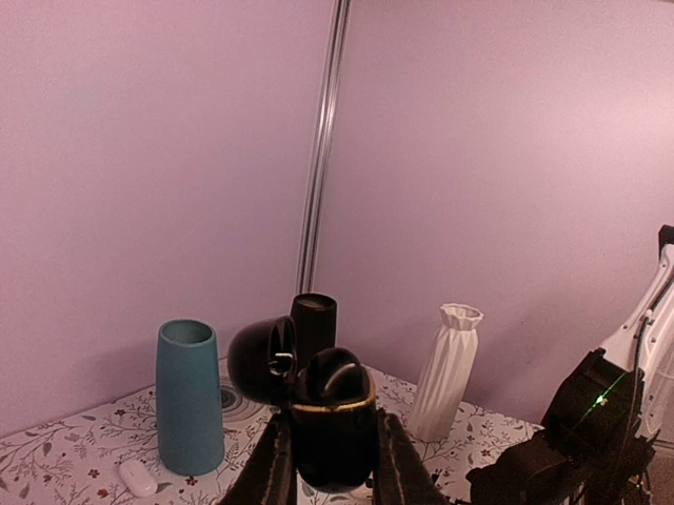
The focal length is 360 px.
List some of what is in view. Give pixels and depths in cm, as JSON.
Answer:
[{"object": "open black case", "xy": [333, 442], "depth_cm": 7.5}]

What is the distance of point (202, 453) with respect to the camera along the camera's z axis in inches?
15.79

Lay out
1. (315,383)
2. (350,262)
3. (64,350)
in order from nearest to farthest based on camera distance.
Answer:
(315,383), (64,350), (350,262)

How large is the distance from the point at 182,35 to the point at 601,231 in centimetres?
82.6

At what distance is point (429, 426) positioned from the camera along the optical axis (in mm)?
543

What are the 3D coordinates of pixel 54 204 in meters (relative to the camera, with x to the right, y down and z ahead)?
(-0.386, -0.059, 0.392)

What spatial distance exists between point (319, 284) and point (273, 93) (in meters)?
0.485

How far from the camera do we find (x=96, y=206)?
450mm

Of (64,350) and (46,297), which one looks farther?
(64,350)

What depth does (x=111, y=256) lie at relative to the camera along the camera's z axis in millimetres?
485

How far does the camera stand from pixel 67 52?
346mm

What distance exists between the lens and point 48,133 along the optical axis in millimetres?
361

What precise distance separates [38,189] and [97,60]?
0.655ft

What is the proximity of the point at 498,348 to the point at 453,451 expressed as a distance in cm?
25.4

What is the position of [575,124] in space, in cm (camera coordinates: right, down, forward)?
(46.5, -23.6, 55.6)

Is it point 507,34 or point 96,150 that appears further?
point 507,34

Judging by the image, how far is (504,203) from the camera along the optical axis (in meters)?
0.656

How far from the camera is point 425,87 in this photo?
2.353 feet
